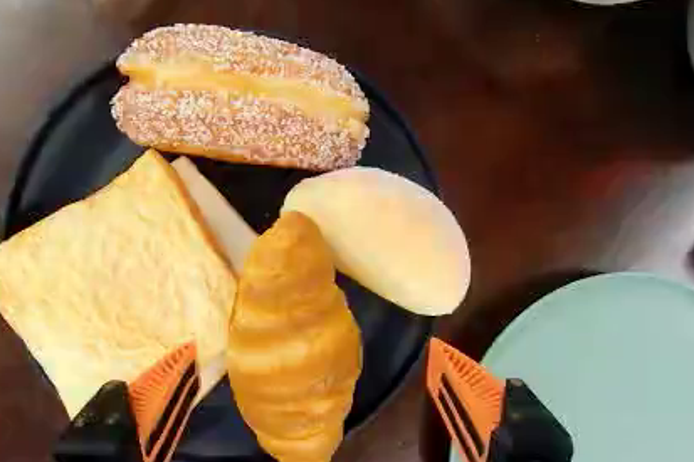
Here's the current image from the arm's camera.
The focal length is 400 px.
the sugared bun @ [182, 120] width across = 2.5 in
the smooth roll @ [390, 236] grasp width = 2.3 in
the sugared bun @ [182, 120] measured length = 5.1 in
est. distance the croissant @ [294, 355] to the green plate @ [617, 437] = 10.0 in
